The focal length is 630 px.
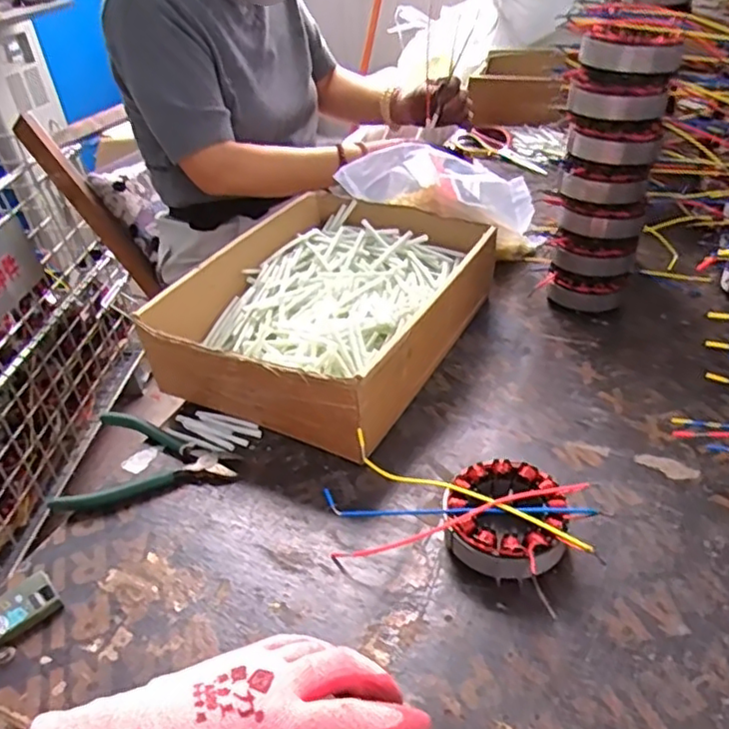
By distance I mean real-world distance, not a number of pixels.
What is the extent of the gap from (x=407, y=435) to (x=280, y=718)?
297mm

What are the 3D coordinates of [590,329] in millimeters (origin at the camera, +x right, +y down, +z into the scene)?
(240, -37, 678)

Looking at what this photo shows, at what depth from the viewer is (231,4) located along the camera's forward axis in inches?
35.40

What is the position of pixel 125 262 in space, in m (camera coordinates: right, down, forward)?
(-0.466, -0.199, 1.234)

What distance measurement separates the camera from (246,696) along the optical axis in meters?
0.300

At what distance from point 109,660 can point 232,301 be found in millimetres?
370

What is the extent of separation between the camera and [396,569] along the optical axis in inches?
17.68

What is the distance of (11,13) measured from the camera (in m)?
1.490

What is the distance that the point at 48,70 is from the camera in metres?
1.703

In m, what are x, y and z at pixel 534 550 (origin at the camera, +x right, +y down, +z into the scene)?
(0.112, 0.123, 0.419)

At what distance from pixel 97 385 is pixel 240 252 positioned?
2.525 feet

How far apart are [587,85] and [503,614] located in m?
0.480

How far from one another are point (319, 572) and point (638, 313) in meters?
0.459

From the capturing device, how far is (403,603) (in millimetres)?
428

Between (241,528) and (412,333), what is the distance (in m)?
0.213

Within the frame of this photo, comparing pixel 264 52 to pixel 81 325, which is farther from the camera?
pixel 81 325

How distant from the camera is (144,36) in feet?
2.718

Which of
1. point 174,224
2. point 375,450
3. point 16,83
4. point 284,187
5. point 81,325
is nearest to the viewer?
point 375,450

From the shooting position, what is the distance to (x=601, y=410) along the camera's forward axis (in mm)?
574

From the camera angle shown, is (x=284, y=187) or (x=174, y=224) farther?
(x=174, y=224)

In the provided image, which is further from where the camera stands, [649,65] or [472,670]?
[649,65]

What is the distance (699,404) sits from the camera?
57.4cm

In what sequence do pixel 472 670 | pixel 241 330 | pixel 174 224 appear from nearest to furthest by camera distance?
pixel 472 670 < pixel 241 330 < pixel 174 224
